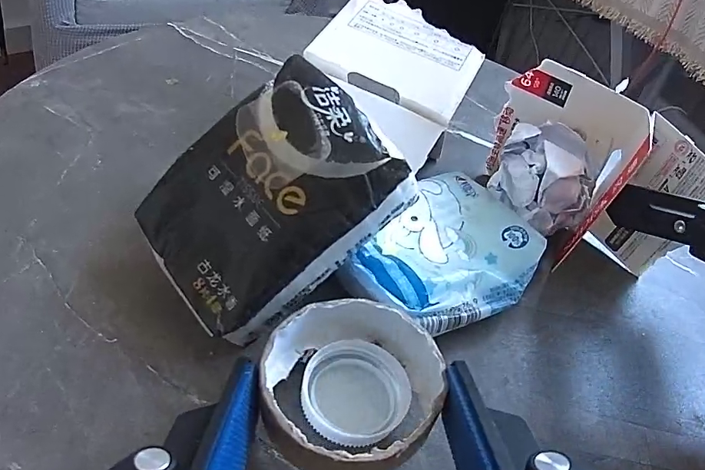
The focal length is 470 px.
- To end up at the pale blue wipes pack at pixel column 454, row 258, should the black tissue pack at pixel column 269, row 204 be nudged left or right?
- right
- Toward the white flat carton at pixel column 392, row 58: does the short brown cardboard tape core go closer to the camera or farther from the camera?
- farther
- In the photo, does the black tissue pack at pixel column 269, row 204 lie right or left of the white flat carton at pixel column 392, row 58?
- left
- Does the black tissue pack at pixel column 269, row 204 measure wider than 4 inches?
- no
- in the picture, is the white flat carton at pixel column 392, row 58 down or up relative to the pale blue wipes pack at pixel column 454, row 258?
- up
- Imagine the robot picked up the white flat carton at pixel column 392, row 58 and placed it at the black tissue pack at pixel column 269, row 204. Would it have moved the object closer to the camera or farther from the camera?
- closer
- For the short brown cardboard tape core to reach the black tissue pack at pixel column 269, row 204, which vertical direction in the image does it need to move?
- up
